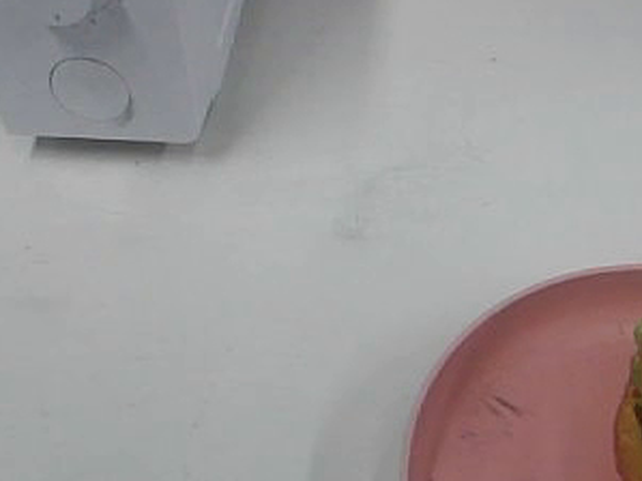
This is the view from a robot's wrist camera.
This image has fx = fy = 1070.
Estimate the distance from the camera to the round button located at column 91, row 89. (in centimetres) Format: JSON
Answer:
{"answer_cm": 49.7}
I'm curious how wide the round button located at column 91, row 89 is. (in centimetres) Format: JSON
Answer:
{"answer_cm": 3.6}
